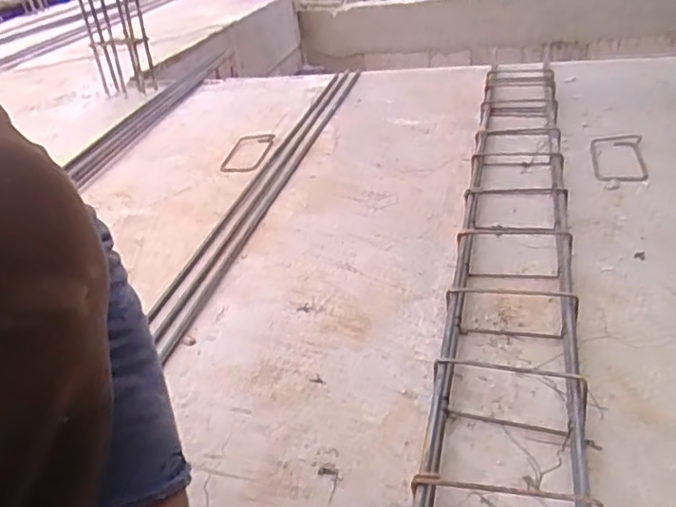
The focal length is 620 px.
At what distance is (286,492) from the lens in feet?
1.969

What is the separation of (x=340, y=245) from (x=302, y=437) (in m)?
0.394

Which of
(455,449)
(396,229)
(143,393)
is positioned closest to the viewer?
(143,393)

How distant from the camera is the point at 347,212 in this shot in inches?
42.82

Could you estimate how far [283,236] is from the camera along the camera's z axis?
3.359 feet

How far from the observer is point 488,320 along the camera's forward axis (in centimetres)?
78.4

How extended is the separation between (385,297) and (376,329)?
6.3 cm

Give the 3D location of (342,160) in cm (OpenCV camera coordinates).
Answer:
(0.9, -18.9, 126.6)

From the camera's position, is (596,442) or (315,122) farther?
(315,122)

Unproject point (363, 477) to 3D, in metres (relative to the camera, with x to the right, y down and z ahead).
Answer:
(0.024, 0.218, 0.606)

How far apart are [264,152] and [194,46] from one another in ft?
4.002

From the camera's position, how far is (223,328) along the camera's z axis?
2.736 feet

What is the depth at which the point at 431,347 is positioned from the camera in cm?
75.3

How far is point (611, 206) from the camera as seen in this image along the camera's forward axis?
3.221 ft

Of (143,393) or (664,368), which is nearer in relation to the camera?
(143,393)

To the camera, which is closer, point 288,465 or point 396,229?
point 288,465

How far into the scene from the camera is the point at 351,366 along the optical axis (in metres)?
0.736

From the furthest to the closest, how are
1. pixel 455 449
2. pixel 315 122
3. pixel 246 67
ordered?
pixel 246 67, pixel 315 122, pixel 455 449

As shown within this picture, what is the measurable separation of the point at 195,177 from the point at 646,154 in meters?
0.870

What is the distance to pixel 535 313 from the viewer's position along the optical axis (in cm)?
78.9

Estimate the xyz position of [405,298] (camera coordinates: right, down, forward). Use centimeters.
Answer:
(9.2, 6.1, 84.2)

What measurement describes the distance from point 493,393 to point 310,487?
222 mm

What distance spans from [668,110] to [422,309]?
2.689 ft
